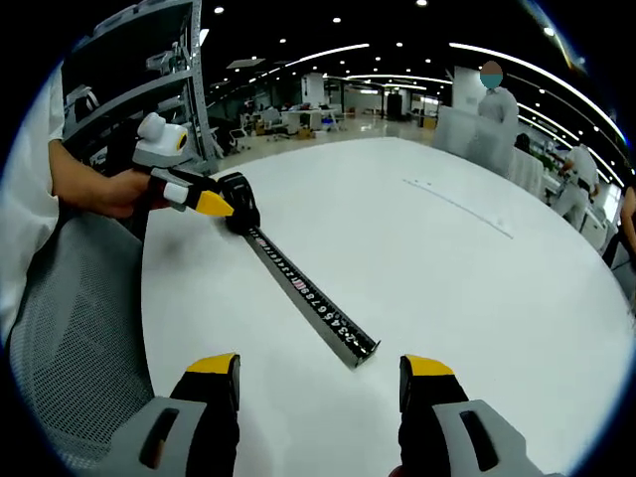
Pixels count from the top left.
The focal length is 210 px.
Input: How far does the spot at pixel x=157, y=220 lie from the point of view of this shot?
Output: Its depth is about 394 mm.
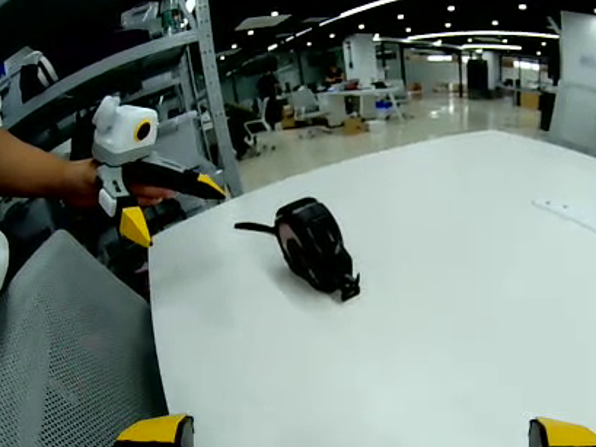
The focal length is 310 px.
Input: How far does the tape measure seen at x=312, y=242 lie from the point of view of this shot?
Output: Its depth is about 307 mm.
